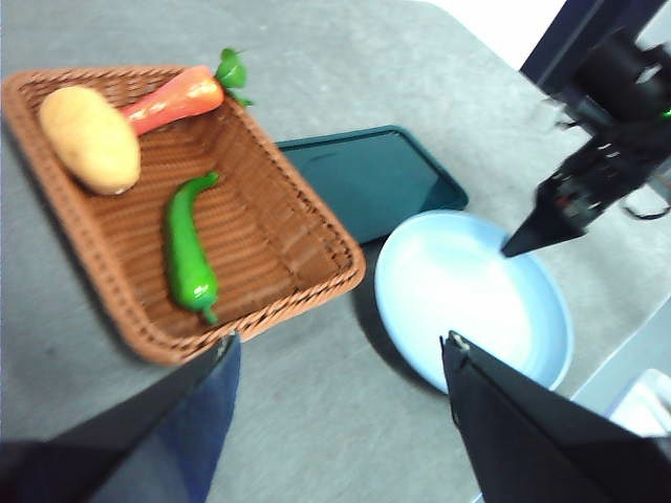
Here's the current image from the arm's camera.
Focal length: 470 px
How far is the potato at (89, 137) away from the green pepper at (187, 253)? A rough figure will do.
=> 11 centimeters
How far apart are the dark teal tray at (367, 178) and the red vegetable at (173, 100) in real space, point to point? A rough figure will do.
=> 24 centimeters
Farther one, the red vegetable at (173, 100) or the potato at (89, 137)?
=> the red vegetable
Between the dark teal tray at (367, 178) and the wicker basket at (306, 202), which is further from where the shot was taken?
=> the dark teal tray
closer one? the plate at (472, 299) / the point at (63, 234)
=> the point at (63, 234)
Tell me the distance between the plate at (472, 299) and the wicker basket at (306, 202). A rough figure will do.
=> 20 centimeters
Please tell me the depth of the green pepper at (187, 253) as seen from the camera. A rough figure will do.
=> 36 centimeters
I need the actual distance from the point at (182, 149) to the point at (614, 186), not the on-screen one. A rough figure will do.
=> 39 centimeters
